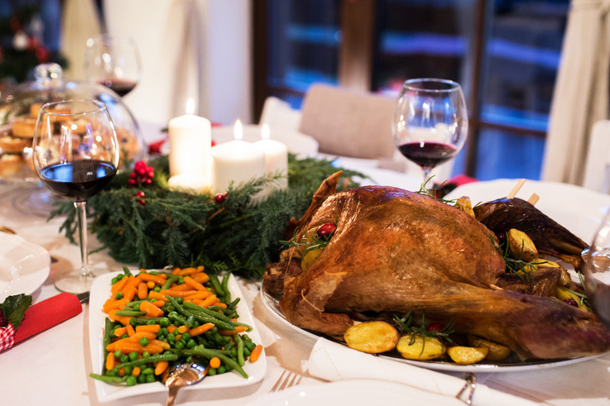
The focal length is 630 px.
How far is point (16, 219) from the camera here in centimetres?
149

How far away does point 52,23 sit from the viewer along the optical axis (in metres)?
5.33

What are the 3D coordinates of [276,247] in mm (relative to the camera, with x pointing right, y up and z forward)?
(-54, -85, 1212)

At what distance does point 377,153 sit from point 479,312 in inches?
59.3

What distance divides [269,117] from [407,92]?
1312mm

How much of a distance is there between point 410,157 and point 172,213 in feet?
1.68

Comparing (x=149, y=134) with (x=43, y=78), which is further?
(x=149, y=134)

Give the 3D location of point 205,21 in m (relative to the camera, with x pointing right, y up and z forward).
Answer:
(-0.64, 1.18, 4.06)

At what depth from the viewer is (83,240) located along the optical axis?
1.16 m

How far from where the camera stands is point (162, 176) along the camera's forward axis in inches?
53.7

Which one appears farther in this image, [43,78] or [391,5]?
[391,5]

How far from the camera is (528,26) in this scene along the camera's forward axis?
10.9 ft

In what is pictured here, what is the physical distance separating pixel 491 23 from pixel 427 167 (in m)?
2.32

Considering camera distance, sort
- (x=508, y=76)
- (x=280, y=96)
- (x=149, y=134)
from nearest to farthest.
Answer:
(x=149, y=134), (x=508, y=76), (x=280, y=96)

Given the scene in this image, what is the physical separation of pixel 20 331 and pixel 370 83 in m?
3.13

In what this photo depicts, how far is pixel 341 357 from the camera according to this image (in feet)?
2.93

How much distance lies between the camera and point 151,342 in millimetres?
899

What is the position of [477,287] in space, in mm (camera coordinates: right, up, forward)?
(245, -119, 912)

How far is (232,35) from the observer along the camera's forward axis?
421 centimetres

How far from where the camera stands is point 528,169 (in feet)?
11.6

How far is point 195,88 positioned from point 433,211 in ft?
11.3

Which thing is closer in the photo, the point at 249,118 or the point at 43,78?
the point at 43,78

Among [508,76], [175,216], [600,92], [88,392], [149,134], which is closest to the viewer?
[88,392]
